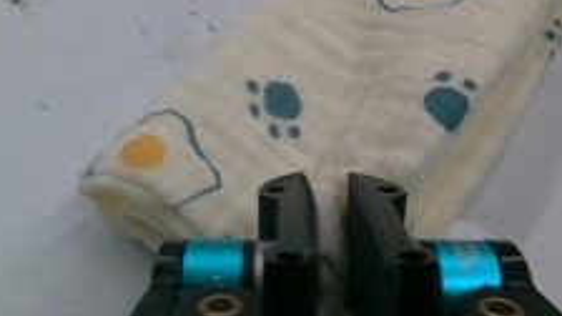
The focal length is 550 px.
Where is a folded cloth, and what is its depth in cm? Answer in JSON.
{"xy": [370, 58], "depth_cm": 14.1}
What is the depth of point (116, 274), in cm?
12.1
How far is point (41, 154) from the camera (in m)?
0.136
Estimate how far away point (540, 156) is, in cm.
15.6
